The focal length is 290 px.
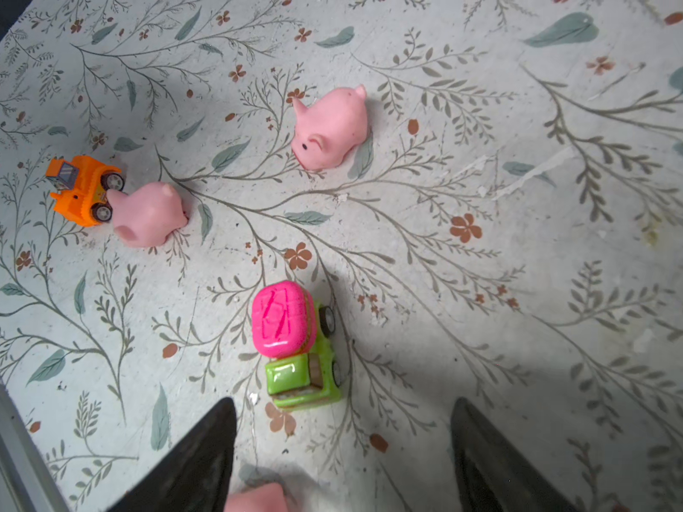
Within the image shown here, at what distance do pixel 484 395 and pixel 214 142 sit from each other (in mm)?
212

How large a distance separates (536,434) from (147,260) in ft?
0.75

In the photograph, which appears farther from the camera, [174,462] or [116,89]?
[116,89]

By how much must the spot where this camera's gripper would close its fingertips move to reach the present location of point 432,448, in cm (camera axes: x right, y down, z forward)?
(3.8, 2.7, 2.6)

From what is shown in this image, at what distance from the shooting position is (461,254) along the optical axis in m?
0.14

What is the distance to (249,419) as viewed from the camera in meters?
0.15

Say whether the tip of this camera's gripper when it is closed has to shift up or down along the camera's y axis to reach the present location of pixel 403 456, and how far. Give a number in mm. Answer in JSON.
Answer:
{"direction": "down", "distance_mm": 32}

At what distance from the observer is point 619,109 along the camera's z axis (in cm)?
13.2

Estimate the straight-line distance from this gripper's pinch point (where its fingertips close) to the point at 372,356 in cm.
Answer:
4.4

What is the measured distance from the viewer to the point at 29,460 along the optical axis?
178 mm

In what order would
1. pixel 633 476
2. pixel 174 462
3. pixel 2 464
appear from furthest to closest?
pixel 2 464, pixel 633 476, pixel 174 462

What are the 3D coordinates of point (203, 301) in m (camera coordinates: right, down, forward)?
(-0.081, 0.025, 0.171)

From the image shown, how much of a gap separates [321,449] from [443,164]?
0.14 metres

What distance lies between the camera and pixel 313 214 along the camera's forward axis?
0.16 metres

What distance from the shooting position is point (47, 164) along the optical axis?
251 mm

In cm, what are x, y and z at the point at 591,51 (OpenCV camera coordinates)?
(12.6, -9.7, 14.2)

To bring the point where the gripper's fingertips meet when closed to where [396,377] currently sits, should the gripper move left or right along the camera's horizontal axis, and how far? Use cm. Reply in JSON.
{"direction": "right", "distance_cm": 2.5}

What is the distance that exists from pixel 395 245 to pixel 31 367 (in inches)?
9.97

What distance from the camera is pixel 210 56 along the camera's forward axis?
0.735 ft

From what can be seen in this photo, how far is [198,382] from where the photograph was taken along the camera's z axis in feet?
0.52

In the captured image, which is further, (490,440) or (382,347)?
(382,347)

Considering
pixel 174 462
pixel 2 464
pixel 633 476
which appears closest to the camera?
pixel 174 462

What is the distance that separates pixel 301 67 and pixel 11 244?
27.1 centimetres

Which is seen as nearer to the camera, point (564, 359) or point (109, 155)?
point (564, 359)

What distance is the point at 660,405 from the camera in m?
0.10

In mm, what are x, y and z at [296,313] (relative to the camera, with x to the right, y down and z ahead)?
(-19, 22, 118)

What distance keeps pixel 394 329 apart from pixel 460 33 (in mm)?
164
